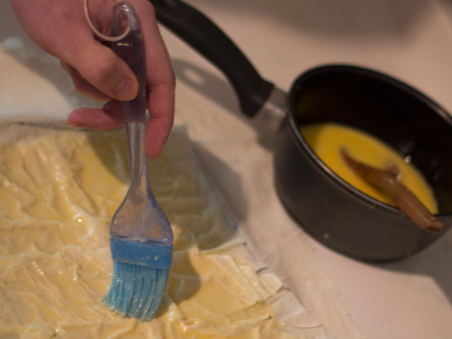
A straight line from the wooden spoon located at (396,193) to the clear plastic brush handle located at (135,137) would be 18.8 centimeters long.
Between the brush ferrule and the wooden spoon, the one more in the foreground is the brush ferrule.
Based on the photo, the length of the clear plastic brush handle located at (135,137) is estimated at 14.6 centimeters.
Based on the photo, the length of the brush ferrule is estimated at 3.7 centimeters.
